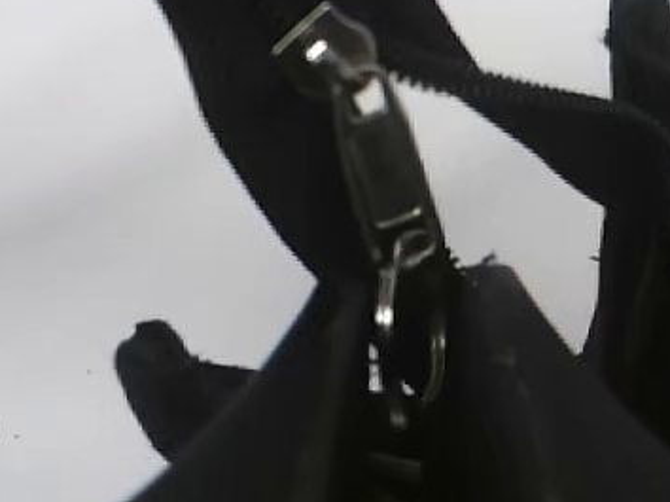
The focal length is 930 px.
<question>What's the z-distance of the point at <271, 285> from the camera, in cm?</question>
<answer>38.7</answer>
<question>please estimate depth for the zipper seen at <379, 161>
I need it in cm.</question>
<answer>10.9</answer>
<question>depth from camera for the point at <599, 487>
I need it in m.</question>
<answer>0.073</answer>
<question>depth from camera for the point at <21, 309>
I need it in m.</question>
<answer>0.428</answer>
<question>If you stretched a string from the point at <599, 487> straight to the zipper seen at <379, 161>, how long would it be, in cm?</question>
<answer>4.8</answer>
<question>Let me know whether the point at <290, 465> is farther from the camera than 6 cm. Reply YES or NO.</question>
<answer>YES.</answer>
